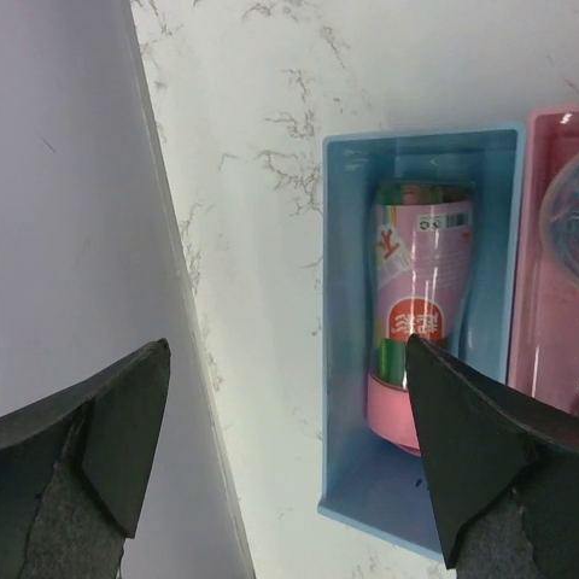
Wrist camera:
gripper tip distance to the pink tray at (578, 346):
15.1 centimeters.
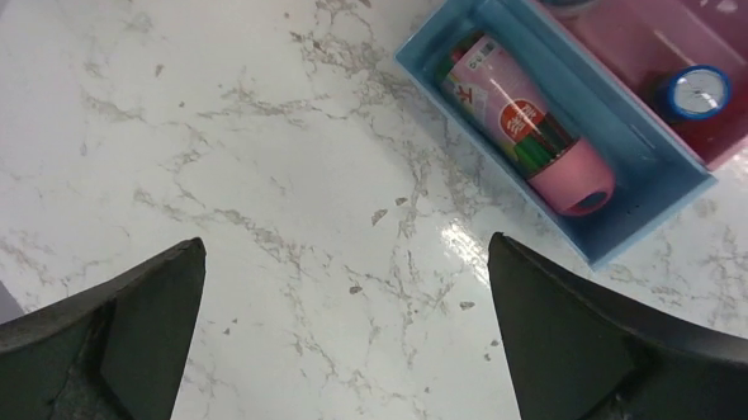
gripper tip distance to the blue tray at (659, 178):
23.7 centimeters.
